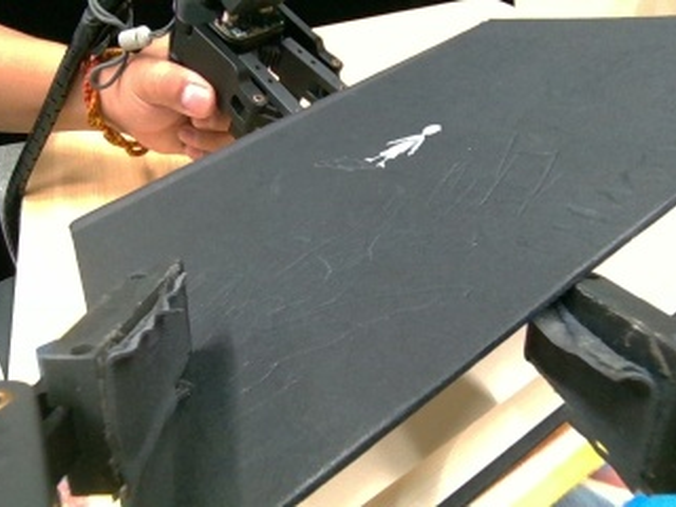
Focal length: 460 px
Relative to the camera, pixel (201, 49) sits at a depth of 0.241 m.
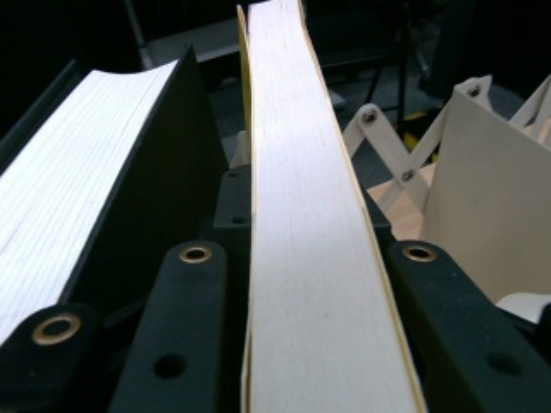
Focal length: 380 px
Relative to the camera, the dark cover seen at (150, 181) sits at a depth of 0.107 m.
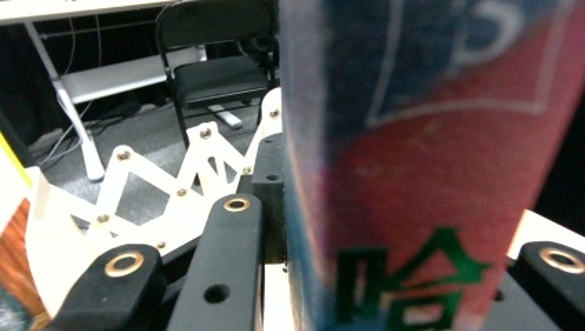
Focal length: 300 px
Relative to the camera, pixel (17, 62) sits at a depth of 1.321 m.
